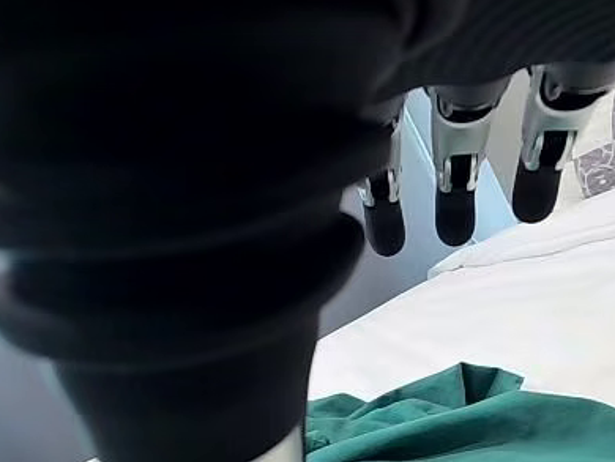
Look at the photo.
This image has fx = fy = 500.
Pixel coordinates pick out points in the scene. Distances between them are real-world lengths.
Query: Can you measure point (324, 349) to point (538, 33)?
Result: 859 millimeters.
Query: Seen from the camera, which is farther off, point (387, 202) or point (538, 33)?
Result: Point (387, 202).
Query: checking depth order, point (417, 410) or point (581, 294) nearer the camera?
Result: Point (417, 410).
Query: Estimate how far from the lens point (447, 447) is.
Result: 298 millimeters.
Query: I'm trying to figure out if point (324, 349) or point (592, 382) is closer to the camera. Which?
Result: Point (592, 382).
